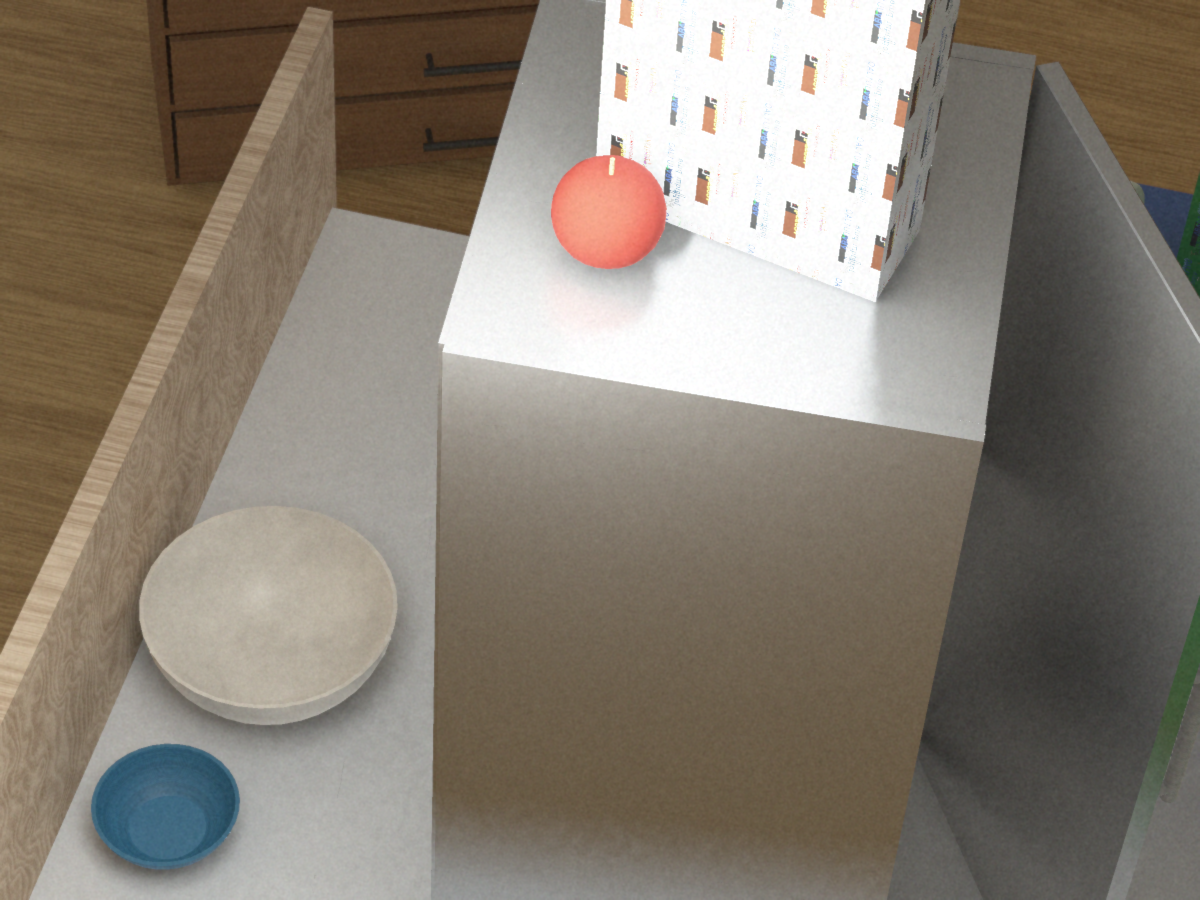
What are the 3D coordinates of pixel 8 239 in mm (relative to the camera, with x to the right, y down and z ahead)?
(-714, -254, 3813)

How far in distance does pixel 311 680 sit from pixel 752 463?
2.304ft

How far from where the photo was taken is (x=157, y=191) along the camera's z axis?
3879mm

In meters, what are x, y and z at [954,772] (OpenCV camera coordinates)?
(0.244, 0.222, 2.175)

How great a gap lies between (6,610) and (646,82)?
6.468 ft

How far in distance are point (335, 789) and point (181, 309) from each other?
35.5cm

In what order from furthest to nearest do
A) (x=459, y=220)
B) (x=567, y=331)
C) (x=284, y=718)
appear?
(x=459, y=220) > (x=284, y=718) > (x=567, y=331)

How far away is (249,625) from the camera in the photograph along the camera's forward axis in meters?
2.29

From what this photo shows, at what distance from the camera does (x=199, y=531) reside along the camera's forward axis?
2.27 m

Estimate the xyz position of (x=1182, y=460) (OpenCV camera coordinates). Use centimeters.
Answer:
(31.4, 0.6, 170.3)

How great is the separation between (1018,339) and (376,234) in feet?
2.64

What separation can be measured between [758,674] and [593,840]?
21.0 centimetres

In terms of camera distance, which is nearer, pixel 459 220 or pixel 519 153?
pixel 519 153

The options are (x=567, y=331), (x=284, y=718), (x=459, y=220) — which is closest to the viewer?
(x=567, y=331)

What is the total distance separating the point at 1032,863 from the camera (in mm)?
2059

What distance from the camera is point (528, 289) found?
1.65 meters

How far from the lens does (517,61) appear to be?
3777 millimetres

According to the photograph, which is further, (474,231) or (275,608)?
(275,608)

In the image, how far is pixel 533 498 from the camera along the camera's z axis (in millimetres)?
1695

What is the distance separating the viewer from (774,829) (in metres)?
1.88

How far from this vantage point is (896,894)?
217.3 centimetres

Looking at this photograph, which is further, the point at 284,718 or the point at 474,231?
the point at 284,718

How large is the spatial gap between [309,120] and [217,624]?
0.41m
